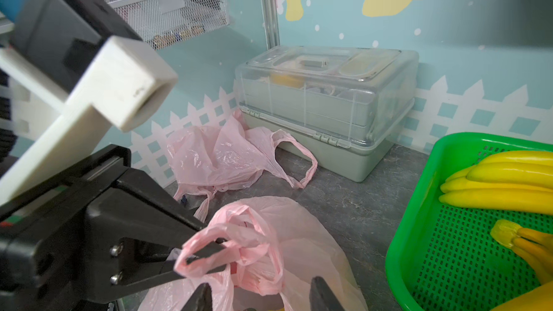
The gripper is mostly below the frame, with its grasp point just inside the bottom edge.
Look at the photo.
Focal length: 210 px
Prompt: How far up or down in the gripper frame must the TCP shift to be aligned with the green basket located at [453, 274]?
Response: It's 18.4 cm down.

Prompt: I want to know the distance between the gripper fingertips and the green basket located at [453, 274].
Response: Around 39.9 cm, I'd say.

